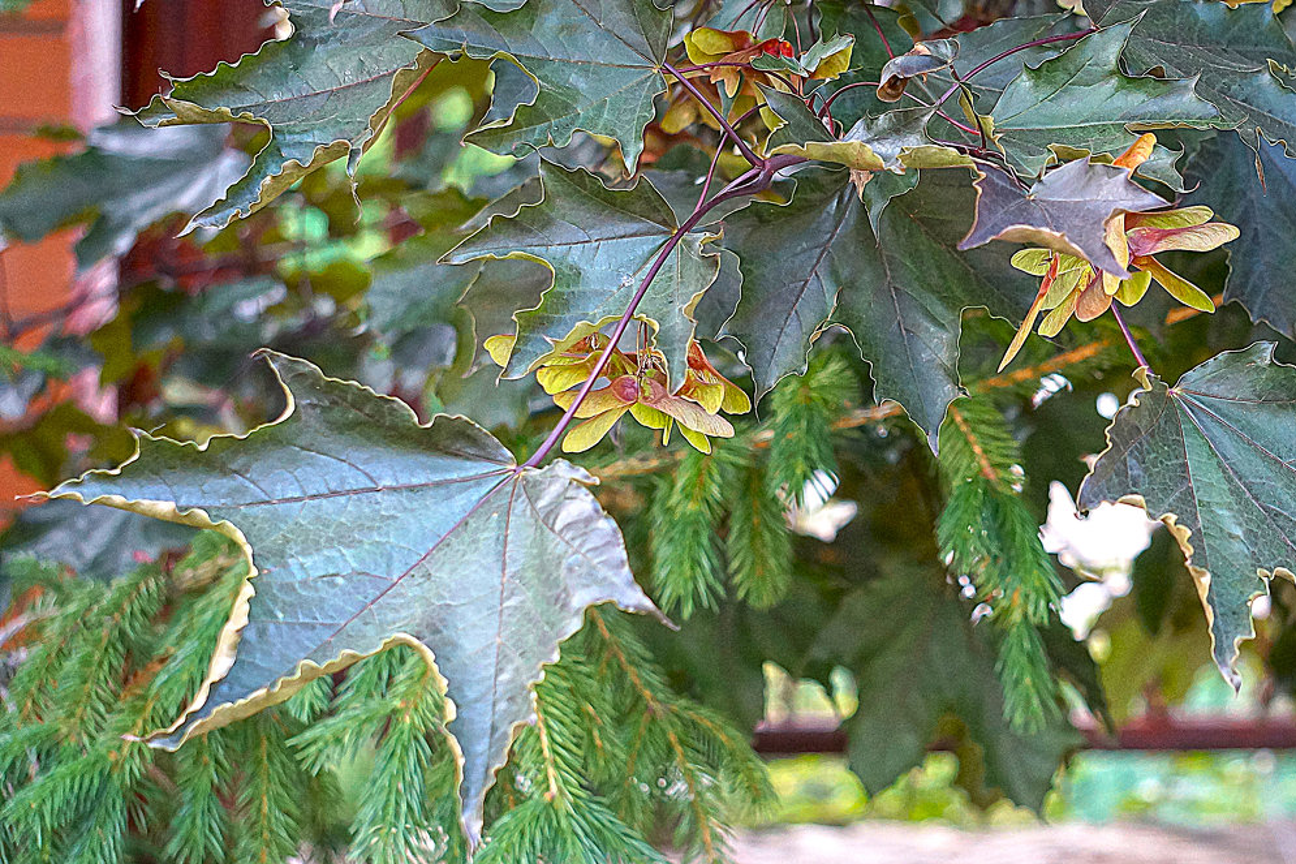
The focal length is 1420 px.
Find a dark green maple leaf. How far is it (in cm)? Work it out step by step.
Location: (384, 555)
Endpoints: (61, 485), (651, 611)
Size in the image = √((651 - 61)² + (611 - 485)²) = 603 px
Real size ≈ 11.9 cm
Distance from the camera = focal length × real size / size in the image = 1420 × 11.9 / 603 = 28.0 cm
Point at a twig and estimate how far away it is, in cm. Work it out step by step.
Location: (888, 408)
Endpoints: (593, 473), (1217, 300)
Size in the image = √((1217 - 593)² + (473 - 300)²) = 648 px
Real size ≈ 18.2 cm
Distance from the camera = focal length × real size / size in the image = 1420 × 18.2 / 648 = 39.9 cm
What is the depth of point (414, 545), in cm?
28.4
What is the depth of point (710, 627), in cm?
44.9
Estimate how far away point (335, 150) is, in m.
0.304
